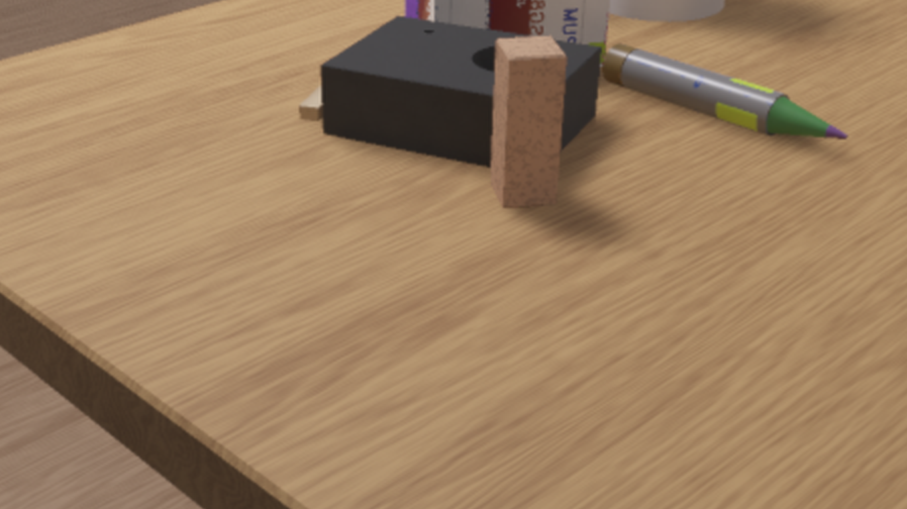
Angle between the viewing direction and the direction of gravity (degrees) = 61
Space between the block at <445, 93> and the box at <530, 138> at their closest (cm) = 0.4
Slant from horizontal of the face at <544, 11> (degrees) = 90
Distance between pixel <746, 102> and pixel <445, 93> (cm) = 12.7
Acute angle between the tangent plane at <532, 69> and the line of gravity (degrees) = 1
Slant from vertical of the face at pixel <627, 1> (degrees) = 0
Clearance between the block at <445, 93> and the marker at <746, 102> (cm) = 2.7
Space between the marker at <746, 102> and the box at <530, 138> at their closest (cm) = 9.4
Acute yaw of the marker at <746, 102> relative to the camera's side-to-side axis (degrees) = 45
